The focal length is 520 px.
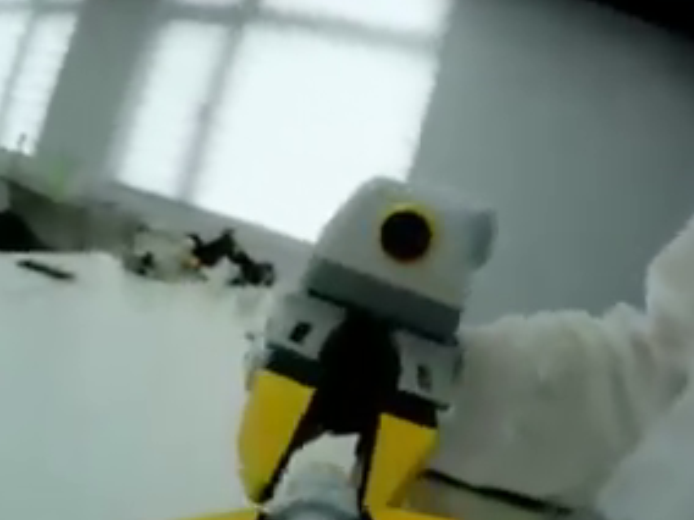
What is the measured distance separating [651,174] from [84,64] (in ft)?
10.635

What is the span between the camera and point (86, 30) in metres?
2.728

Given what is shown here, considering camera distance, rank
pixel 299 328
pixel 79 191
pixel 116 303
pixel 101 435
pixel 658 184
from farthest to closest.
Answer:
1. pixel 79 191
2. pixel 658 184
3. pixel 116 303
4. pixel 101 435
5. pixel 299 328

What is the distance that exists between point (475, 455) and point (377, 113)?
7.540 feet

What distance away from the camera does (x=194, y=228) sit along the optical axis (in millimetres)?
2631

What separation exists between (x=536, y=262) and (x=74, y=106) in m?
2.755

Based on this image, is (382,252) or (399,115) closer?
(382,252)

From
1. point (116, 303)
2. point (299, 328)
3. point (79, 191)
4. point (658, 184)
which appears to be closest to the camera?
point (299, 328)

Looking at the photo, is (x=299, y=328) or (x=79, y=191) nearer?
(x=299, y=328)

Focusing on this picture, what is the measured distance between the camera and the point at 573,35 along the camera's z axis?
225.4 cm

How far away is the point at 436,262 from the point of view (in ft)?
0.778

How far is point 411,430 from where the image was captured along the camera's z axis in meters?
0.166

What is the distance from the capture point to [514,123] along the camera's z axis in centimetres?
233.5

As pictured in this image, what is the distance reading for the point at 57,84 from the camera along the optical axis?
9.083 feet

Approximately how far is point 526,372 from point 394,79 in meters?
2.321

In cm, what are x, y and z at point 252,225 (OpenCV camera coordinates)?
(-47.5, -17.5, 258.7)

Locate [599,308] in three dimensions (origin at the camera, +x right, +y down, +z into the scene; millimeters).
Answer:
(1224, 225, 2277)

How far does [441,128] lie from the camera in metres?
2.405

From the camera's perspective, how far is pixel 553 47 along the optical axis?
2278 millimetres

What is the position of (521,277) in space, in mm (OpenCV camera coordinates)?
(829, 76, 2352)

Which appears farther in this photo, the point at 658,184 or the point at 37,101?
the point at 37,101

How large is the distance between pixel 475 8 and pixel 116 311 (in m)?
2.215

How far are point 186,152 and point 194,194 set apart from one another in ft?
0.768
